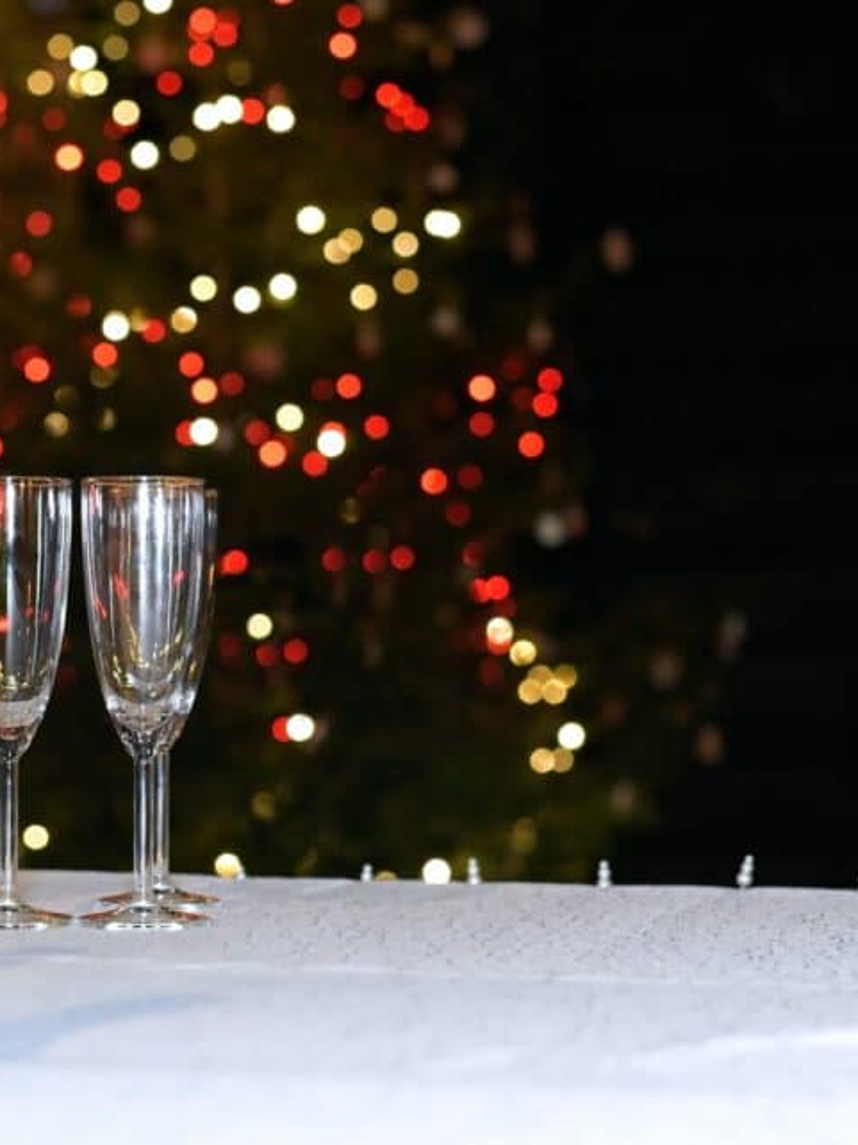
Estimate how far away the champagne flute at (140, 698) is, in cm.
104.2
